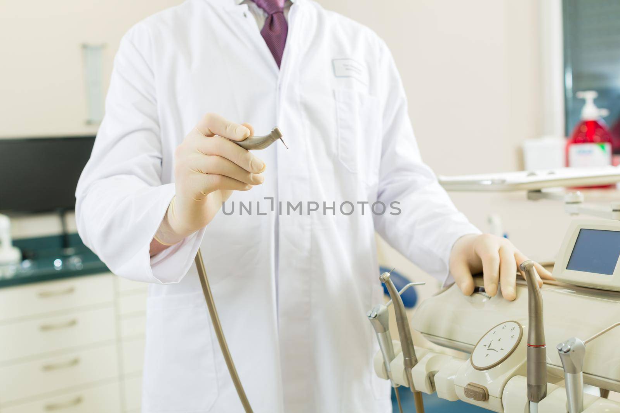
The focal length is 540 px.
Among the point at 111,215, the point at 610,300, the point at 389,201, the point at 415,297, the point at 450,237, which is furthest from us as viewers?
the point at 415,297

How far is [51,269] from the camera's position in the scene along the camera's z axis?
212 cm

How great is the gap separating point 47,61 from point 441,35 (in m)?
1.74

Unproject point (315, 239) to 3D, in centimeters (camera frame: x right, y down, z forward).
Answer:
(1, 5, 90)

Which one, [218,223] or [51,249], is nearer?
[218,223]

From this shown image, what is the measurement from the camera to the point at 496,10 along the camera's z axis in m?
2.16

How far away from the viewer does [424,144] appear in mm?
2332

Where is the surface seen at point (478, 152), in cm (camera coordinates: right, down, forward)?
(70, -23, 226)

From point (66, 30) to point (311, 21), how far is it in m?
1.88

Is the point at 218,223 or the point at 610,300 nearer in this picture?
the point at 610,300

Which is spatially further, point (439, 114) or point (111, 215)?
point (439, 114)

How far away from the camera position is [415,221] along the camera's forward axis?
94 cm

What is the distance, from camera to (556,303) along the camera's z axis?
22.6 inches

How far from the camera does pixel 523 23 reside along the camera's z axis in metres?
2.20

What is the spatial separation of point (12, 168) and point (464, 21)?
2026 mm

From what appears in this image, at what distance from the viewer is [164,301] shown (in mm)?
865

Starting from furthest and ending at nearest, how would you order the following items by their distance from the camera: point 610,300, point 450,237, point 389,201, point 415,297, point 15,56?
point 15,56, point 415,297, point 389,201, point 450,237, point 610,300

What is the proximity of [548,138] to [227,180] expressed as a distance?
1.87m

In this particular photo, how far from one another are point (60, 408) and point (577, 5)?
8.60 feet

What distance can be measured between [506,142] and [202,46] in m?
1.62

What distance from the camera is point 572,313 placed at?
1.81 feet

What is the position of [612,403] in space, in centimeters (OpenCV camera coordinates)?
(25, 17, 45)

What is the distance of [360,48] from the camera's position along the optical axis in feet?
3.40
